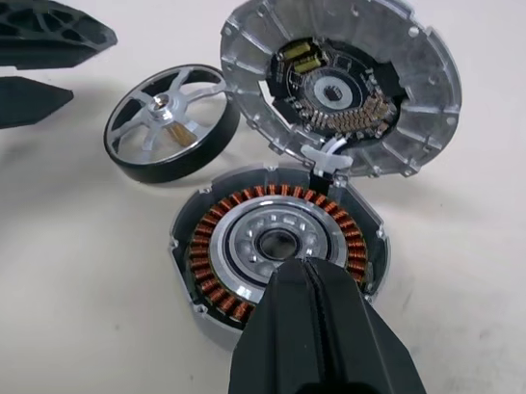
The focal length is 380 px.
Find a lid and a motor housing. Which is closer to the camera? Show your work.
Lid: pixel (342, 80), depth: about 14.0 cm
Motor housing: pixel (278, 245), depth: about 17.4 cm
Compare the depths: 14.0 < 17.4
Closer: lid
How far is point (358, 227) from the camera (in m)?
0.175
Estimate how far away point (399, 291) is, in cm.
17.8
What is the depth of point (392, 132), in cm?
14.7
